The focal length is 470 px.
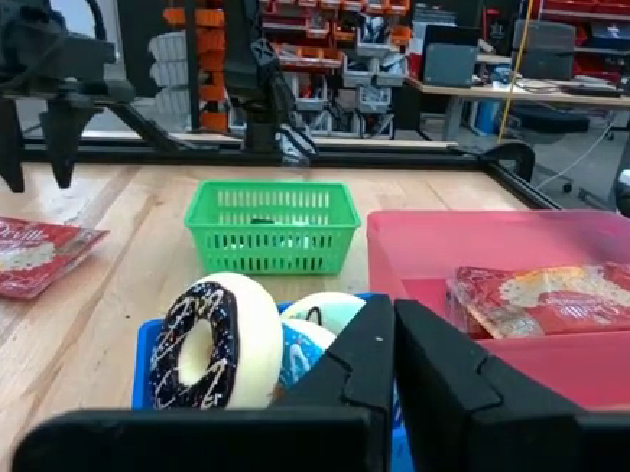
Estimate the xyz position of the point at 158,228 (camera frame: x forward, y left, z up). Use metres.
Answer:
(0.521, 0.170, 0.008)

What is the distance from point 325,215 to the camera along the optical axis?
0.515 m

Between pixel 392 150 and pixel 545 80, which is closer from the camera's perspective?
pixel 392 150

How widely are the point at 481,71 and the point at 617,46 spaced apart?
1206 mm

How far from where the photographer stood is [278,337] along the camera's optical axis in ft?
0.706

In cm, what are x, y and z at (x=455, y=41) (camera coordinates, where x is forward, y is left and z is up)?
(222.5, -68.9, 95.1)

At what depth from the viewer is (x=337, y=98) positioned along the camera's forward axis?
8.893 feet

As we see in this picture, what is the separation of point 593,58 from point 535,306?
11.069 ft

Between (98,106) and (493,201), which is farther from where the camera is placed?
(493,201)

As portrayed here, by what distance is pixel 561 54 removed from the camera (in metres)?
2.593

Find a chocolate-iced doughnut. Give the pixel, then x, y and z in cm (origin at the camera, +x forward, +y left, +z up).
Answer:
(201, 350), at (23.4, 5.5, -5.6)

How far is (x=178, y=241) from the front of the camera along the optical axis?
498 millimetres

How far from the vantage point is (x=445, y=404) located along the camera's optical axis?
0.063m

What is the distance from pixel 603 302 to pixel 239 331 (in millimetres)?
273

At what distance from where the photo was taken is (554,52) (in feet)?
8.484

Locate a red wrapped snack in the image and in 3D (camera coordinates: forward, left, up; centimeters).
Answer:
(574, 302), at (33.0, -19.1, -4.9)

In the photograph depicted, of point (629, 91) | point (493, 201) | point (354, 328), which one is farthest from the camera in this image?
point (629, 91)

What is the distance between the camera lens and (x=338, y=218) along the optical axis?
48.8 centimetres

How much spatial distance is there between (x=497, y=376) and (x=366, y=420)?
36mm
